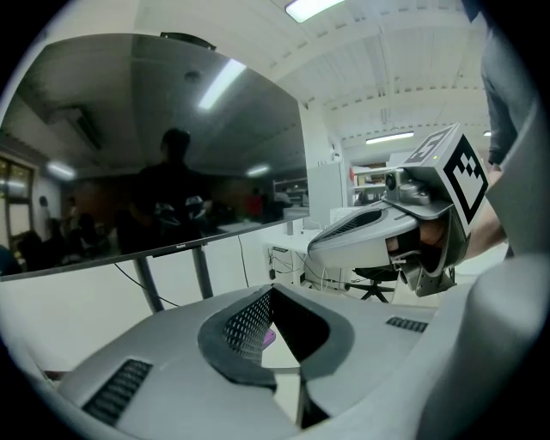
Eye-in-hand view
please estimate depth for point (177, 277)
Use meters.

Looks like 0.664 m.

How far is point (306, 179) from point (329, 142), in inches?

Around 73.4 in.

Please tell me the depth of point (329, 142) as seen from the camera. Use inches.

It's 77.6 in away.

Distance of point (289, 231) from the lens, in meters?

1.308 m.

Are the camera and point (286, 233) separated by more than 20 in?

Yes

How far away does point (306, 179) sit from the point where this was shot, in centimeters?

It's 68.7 cm away.

